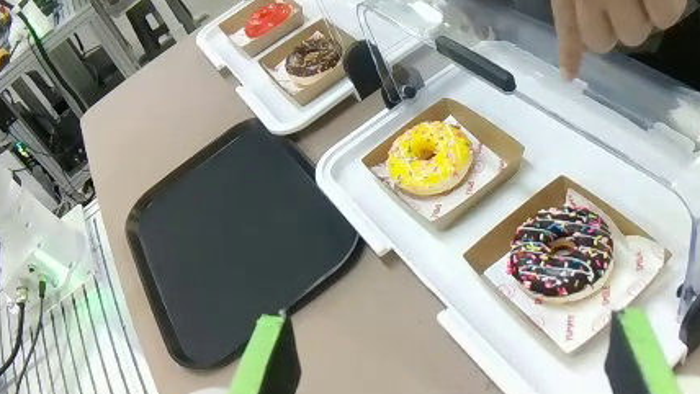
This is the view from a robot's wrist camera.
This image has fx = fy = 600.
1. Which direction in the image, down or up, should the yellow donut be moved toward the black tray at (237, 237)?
down
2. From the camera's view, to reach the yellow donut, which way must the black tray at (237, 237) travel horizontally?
right
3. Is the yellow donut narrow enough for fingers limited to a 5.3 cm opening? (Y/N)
N
